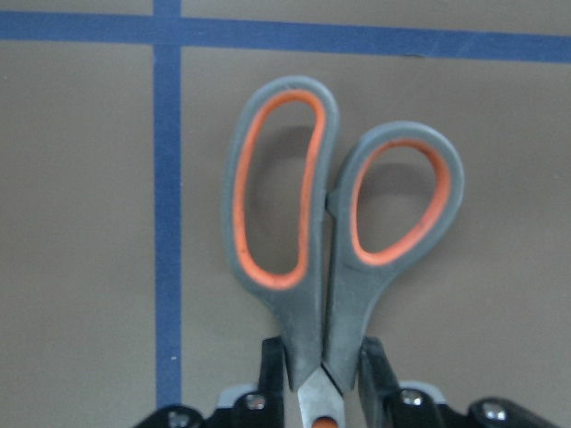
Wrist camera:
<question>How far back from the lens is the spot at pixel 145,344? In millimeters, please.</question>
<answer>170 mm</answer>
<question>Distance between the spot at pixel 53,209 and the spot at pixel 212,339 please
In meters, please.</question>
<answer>0.079 m</answer>
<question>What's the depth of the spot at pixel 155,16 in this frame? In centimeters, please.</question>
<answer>15.5 cm</answer>
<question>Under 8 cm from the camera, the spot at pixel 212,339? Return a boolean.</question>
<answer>False</answer>
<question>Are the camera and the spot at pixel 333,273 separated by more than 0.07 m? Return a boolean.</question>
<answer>True</answer>
